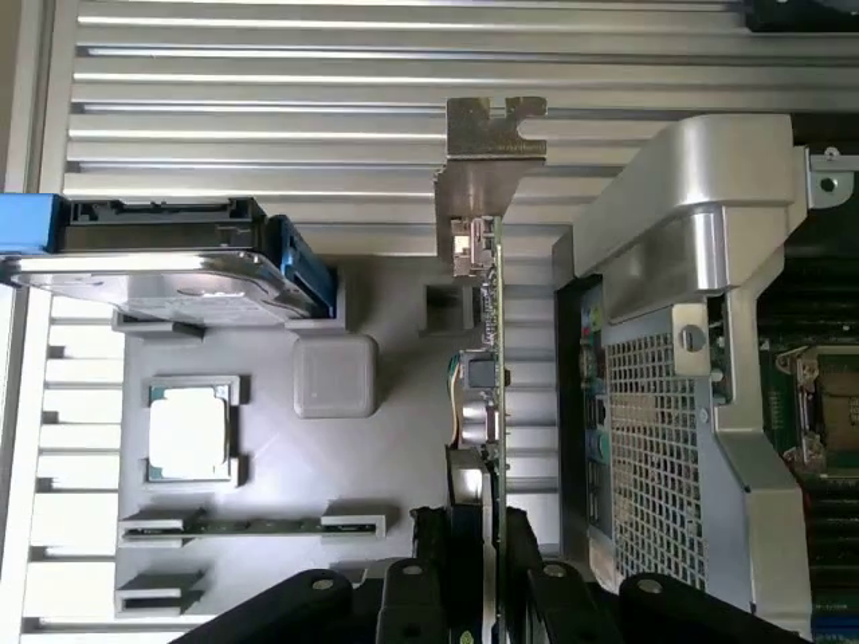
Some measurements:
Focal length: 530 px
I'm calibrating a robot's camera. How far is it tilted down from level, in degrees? 81 degrees
